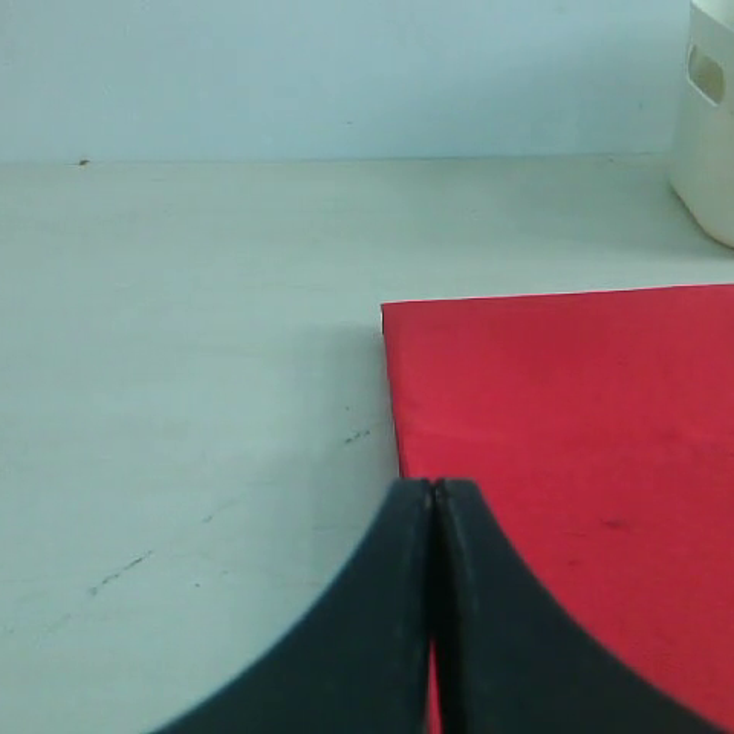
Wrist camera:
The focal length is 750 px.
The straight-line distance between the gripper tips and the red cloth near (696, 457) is 255 mm.
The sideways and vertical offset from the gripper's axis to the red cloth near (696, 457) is 119 mm right and 102 mm down.
